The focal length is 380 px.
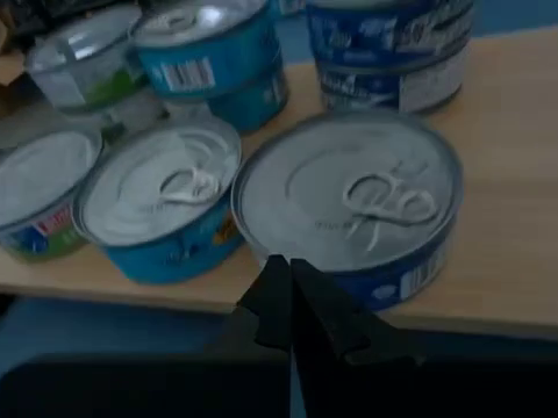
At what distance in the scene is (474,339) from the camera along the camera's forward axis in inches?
5.84

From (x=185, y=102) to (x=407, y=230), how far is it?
0.151 meters

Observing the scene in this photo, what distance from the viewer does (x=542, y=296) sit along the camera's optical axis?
0.452ft

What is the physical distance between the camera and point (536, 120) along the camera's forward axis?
0.195 metres

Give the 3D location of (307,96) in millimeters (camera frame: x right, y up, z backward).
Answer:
(19, 74, -251)

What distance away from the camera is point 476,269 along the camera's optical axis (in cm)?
15.0

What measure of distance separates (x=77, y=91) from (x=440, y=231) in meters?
0.223

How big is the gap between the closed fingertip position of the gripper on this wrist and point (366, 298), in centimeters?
3.9

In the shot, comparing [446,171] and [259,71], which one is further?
[259,71]

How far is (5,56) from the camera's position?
2626 mm

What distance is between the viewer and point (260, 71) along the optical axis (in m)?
0.217

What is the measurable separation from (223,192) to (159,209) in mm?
31

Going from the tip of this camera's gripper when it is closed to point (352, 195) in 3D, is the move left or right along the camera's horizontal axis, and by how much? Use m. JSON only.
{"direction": "right", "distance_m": 0.022}

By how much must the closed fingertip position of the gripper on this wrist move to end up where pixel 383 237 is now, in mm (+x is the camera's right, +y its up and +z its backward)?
(30, 10, -19)

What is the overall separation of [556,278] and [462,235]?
0.035 metres

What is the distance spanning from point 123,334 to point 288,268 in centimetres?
15.7

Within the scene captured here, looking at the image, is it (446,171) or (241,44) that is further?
(241,44)

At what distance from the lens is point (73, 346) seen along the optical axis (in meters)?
0.214

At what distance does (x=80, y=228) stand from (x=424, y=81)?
181 mm

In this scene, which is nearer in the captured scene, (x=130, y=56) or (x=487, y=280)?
(x=487, y=280)

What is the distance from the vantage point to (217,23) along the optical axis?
0.213 m

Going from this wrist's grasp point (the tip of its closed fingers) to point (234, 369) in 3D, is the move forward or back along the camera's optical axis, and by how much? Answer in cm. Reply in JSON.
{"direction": "back", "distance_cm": 7.5}

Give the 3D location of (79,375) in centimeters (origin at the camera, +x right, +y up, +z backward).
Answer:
(-1.9, -1.6, -3.4)

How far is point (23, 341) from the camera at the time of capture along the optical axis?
224 mm

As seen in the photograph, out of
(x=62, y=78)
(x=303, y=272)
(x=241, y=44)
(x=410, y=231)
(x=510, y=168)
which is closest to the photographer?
(x=303, y=272)

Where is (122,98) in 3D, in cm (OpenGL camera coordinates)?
(-10.2, 7.2, -23.9)

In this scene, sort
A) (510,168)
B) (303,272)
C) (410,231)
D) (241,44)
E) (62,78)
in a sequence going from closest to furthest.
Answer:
(303,272) < (410,231) < (510,168) < (241,44) < (62,78)
